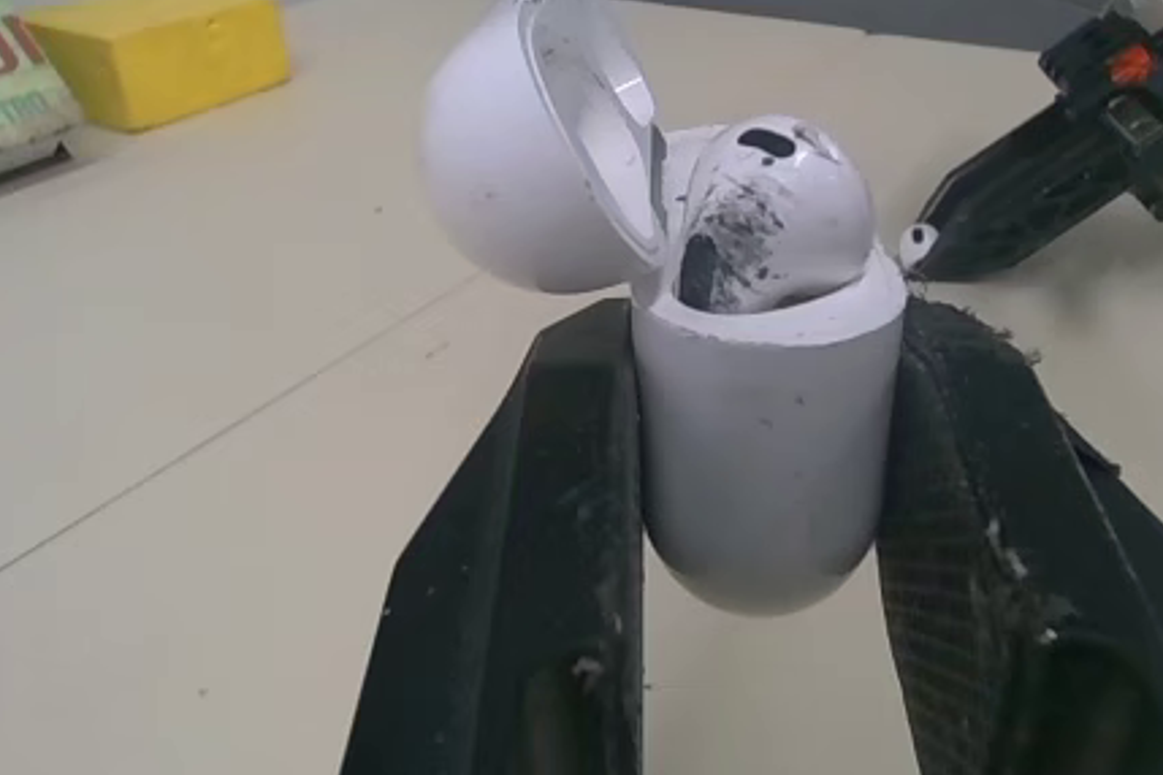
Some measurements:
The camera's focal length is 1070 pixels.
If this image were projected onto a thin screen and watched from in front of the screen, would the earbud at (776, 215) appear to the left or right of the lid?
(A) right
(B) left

(A) right

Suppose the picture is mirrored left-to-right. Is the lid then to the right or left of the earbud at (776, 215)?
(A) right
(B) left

(A) right

